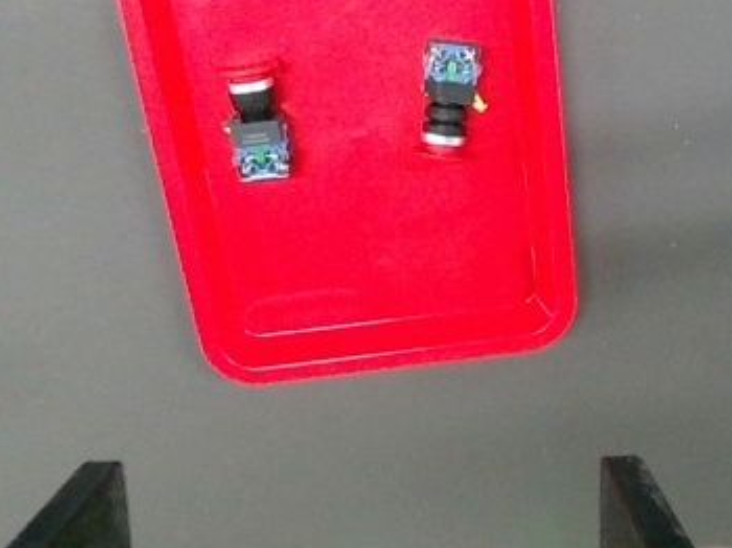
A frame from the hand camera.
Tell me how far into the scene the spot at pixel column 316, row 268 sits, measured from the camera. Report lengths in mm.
583 millimetres
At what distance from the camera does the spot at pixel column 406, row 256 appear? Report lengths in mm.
576 millimetres
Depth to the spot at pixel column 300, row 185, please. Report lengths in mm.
560 millimetres
